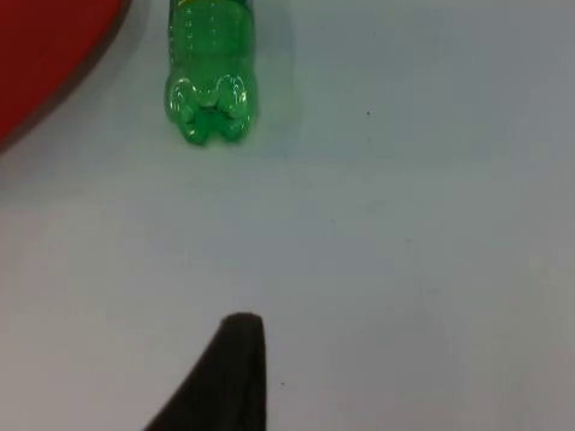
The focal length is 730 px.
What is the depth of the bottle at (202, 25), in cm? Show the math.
Real span: about 6.0 cm
Edge pixels: (169, 25), (253, 25)
Span in the image = 253 - 169 = 84 px
Distance from the camera = focal length * real span / span in the image = 730 * 6.0 / 84 = 52.1 cm
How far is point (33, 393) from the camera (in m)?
0.399
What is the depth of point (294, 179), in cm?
49.3
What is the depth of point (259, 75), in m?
0.560
